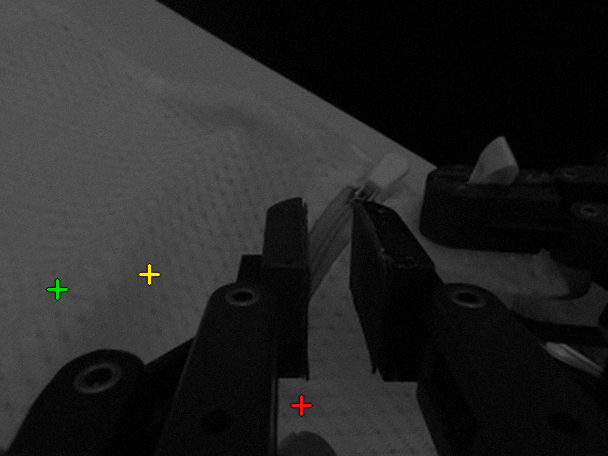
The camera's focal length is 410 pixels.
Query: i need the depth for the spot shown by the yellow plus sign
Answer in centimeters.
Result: 15.6
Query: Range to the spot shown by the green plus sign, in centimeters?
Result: 13.9
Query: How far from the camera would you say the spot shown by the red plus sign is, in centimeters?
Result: 14.5
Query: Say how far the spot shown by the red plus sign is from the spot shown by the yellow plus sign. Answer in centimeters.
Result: 7.4
